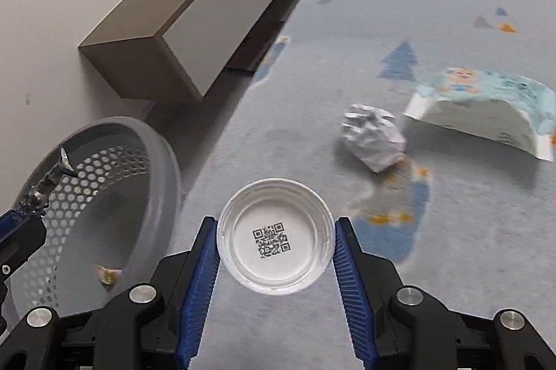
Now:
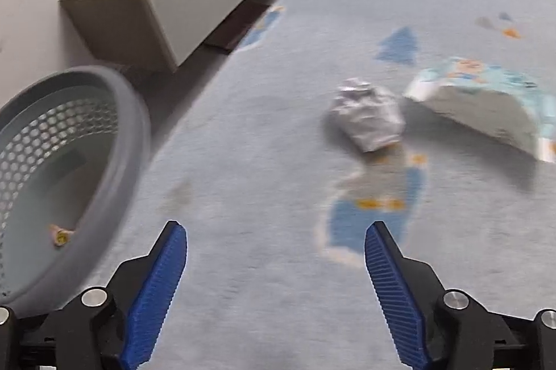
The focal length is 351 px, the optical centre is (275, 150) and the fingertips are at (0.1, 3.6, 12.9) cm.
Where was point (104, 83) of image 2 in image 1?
[132, 131]
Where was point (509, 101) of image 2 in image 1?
[503, 107]
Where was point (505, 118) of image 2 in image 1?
[503, 122]
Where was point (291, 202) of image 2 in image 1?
[311, 225]
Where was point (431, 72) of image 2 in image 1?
[427, 88]
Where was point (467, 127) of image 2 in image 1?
[469, 134]
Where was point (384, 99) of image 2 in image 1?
[385, 121]
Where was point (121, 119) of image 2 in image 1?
[153, 161]
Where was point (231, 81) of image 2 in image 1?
[247, 118]
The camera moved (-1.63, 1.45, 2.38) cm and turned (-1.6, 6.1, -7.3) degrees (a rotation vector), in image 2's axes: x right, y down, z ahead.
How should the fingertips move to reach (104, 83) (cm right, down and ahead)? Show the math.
Same point in image 1: (132, 131)
Lens distortion: too large to triangulate
Estimated depth ≈ 29.1 cm
Right of the camera ≈ -15.7 cm
Down from the camera ≈ -6.2 cm
From the fingertips = (right, down, depth) − fingertips = (-15.7, -6.2, 29.1) − (0.1, 3.6, 12.9) = (-15.8, -9.8, 16.2) cm
Would closing now pinch that exact spot? no
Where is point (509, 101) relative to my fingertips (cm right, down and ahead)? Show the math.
Same point in image 1: (503, 107)
Lens distortion: too large to triangulate
Estimated depth ≈ 18.0 cm
Right of the camera ≈ 14.5 cm
Down from the camera ≈ -3.0 cm
From the fingertips = (right, down, depth) − fingertips = (14.5, -3.0, 18.0) − (0.1, 3.6, 12.9) = (14.4, -6.6, 5.1) cm
Would closing now pinch that exact spot? no
